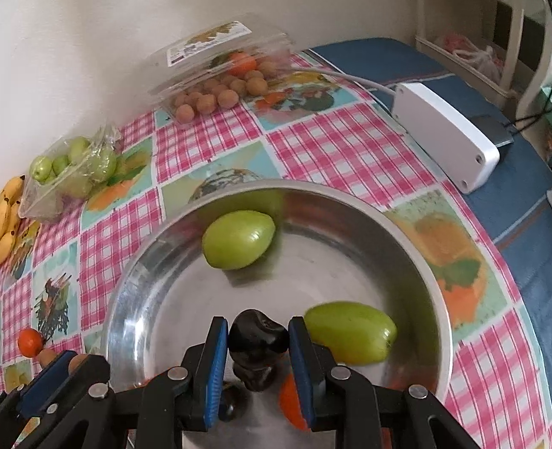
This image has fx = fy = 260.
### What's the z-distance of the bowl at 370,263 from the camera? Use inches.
6.6

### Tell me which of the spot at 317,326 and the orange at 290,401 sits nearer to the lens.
orange at 290,401

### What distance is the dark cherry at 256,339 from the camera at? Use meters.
0.105

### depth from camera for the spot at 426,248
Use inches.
6.8

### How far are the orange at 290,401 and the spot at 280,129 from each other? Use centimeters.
24.0

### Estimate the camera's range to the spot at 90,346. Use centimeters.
18.0

